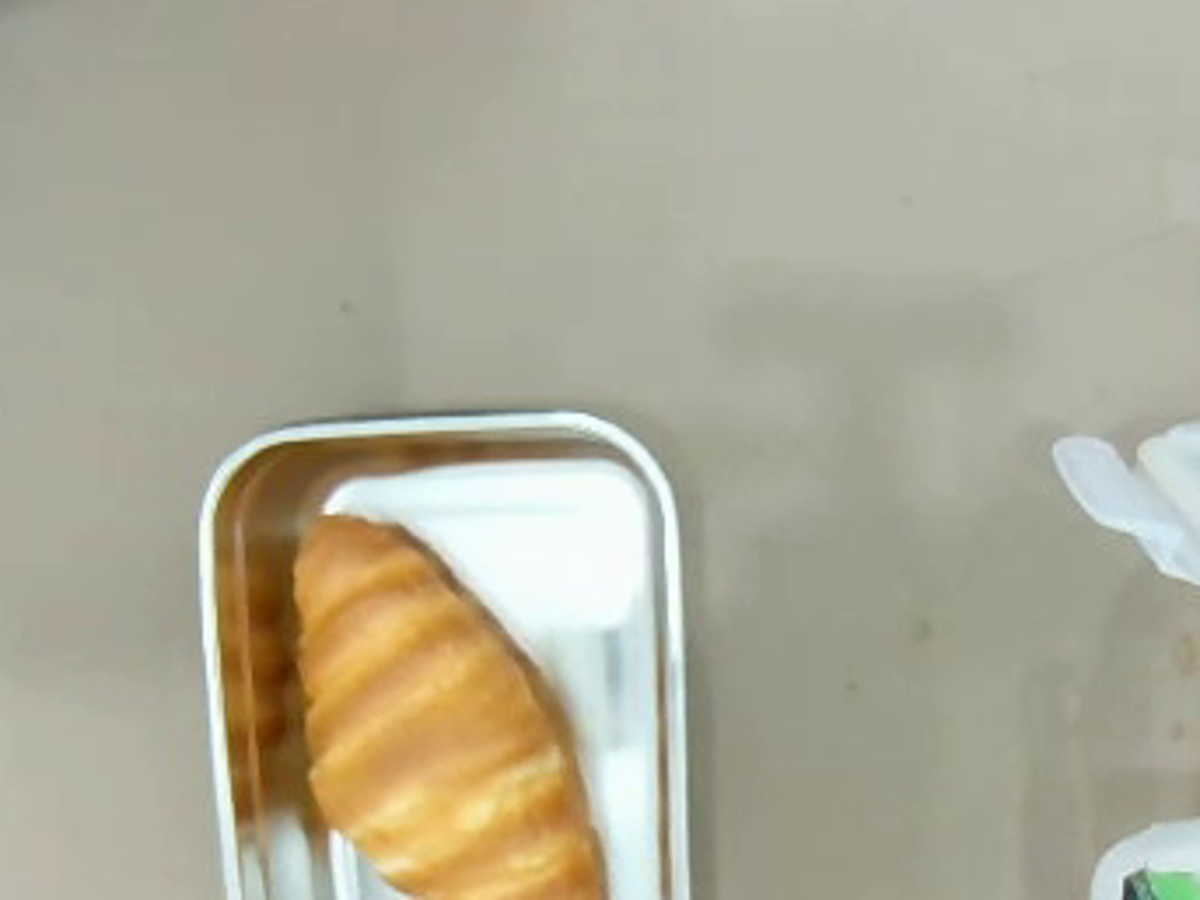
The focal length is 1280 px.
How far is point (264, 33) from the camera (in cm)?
34.7
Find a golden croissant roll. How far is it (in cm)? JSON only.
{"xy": [446, 779], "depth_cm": 32.9}
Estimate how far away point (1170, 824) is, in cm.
36.4
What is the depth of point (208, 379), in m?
0.364
